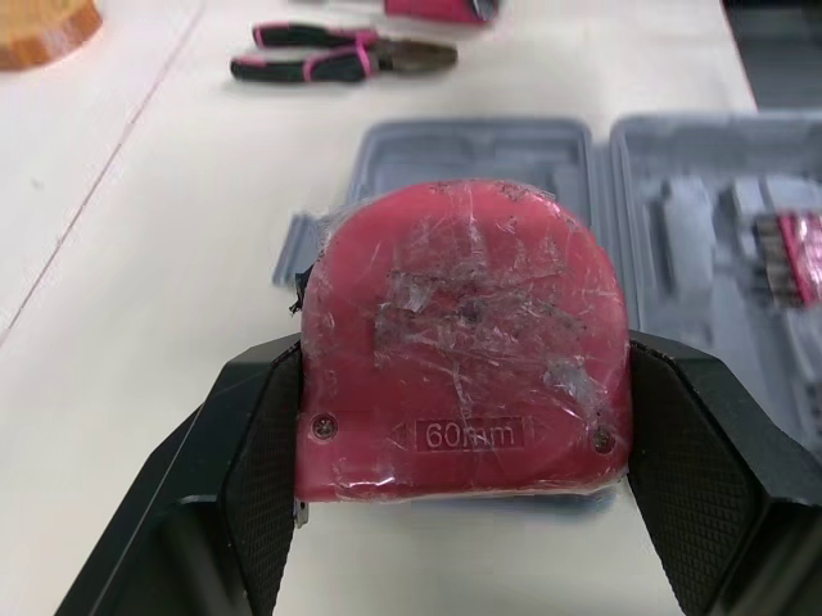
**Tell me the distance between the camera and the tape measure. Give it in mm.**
85

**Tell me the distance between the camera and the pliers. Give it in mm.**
328

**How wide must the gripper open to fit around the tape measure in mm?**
57

